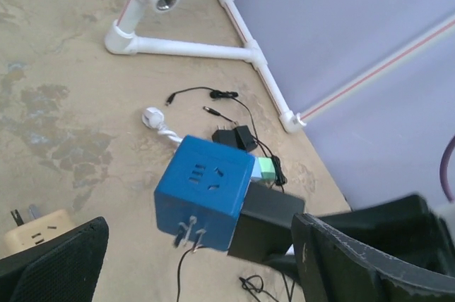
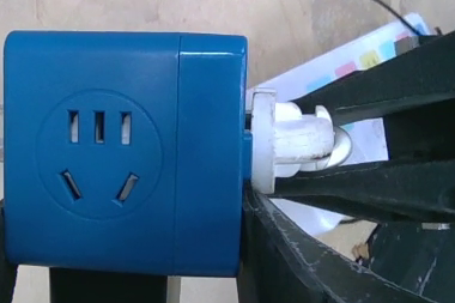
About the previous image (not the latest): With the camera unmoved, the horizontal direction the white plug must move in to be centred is right.
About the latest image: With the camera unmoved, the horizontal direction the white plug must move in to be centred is left.
